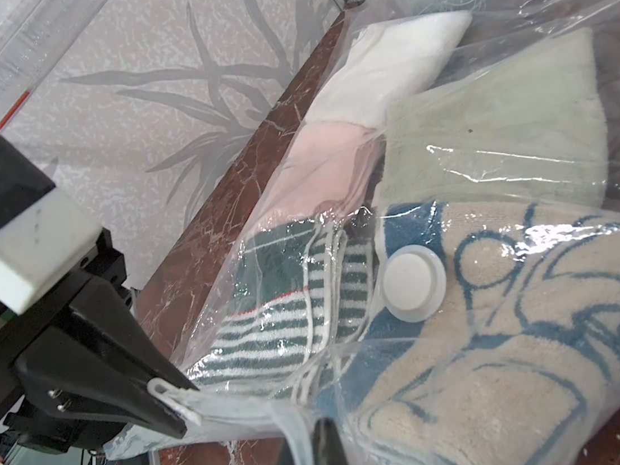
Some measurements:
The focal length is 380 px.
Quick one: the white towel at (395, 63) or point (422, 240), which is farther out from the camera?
the white towel at (395, 63)
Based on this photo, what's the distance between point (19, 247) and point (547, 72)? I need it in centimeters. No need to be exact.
36 cm
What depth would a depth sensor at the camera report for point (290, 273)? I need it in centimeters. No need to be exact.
36 cm
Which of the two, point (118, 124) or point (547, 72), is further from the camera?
point (118, 124)
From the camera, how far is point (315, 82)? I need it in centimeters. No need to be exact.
68 cm
